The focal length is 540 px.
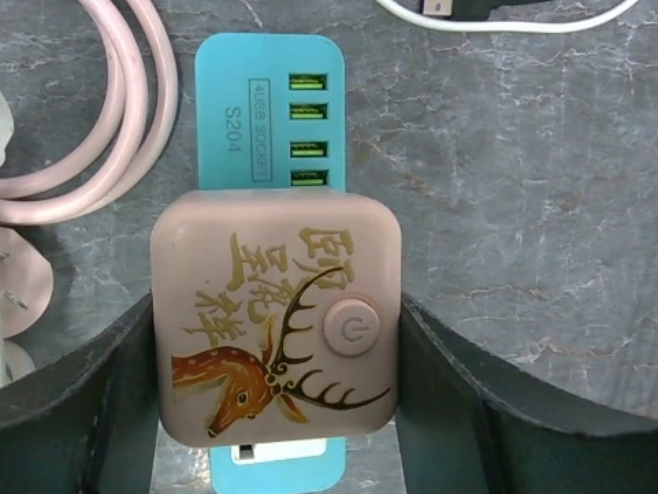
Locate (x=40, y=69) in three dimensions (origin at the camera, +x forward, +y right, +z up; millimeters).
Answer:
(173, -99, 61)

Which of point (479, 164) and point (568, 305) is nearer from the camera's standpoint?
point (479, 164)

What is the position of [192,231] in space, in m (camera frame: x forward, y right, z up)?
(0.114, -0.030, 0.003)

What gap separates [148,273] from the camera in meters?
0.195

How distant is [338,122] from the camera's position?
176 millimetres

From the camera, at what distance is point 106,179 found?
6.56 inches

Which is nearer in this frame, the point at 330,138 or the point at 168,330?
the point at 168,330

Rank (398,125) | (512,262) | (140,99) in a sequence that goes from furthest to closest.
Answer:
(512,262)
(398,125)
(140,99)

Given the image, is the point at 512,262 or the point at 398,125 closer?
the point at 398,125

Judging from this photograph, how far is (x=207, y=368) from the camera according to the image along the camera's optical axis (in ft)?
0.383

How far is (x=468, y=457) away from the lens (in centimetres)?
8.6

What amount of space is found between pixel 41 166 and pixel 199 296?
10.3 cm

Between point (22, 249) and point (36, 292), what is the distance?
1.5 centimetres

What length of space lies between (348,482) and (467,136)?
0.156 metres

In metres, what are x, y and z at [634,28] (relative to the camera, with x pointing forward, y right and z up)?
(0.245, 0.136, 0.098)

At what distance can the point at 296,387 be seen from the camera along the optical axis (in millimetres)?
121

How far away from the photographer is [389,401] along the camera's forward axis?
0.413ft

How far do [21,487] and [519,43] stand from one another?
0.768ft

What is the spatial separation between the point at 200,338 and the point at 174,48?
0.387ft

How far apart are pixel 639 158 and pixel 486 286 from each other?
9.6 cm

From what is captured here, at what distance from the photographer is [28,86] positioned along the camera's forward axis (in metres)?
0.173

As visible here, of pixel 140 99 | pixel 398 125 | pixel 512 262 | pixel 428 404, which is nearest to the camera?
pixel 428 404

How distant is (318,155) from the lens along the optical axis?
178mm
